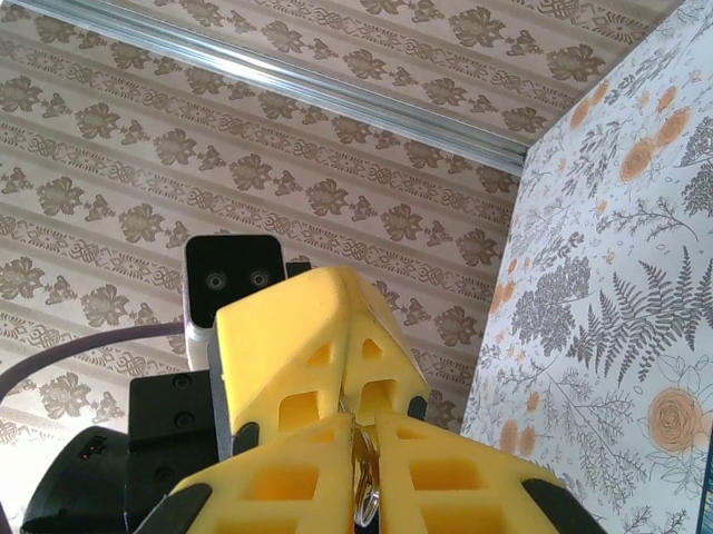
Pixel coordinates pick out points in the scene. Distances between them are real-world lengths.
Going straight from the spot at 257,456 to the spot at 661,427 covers 30.2 centimeters.
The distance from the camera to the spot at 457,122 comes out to 75.5 centimeters.
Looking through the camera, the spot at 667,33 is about 41.2 centimeters away.
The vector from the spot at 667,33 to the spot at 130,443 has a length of 53.7 centimeters.
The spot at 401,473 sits 6.6 centimeters from the camera.
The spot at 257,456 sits 7.1 centimeters from the camera.
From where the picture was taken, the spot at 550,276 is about 48.8 centimeters away.
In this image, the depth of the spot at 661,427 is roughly 27.6 centimeters.
